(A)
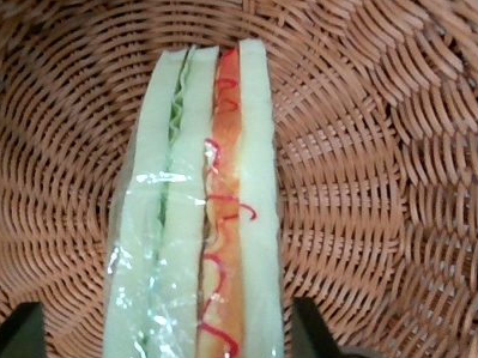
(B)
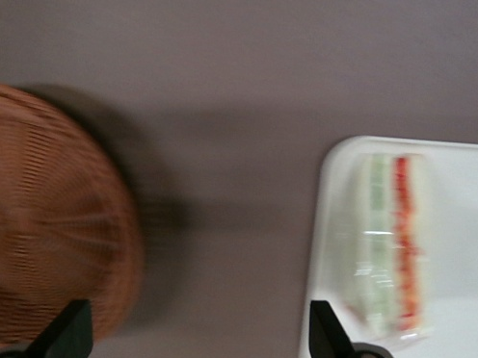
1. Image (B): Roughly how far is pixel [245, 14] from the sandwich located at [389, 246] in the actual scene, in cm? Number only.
23.9
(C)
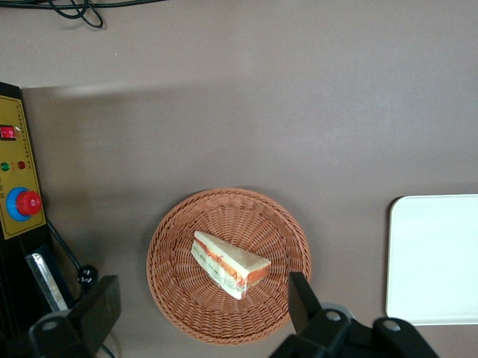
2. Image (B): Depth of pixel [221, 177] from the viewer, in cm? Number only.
35.8
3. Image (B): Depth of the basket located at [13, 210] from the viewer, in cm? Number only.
40.3
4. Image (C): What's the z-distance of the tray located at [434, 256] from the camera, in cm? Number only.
56.0
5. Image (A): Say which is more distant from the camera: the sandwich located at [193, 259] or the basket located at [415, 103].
basket
